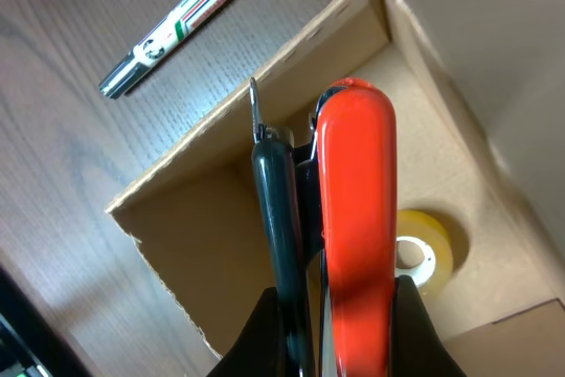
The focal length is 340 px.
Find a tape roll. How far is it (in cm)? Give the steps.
Pixel: (422, 230)
Endpoints: (423, 295), (425, 214)
Size in the image = sqrt((425 - 423)^2 + (295 - 214)^2) = 81 px
Actual size ≈ 5.0 cm
Depth = focal length * actual size / size in the image = 340 * 5.0 / 81 = 21.0 cm
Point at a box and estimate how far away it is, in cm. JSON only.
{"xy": [186, 211], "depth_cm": 17.6}
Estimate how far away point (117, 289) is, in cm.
29.3
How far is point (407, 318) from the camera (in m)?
0.069
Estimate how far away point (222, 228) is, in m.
0.194
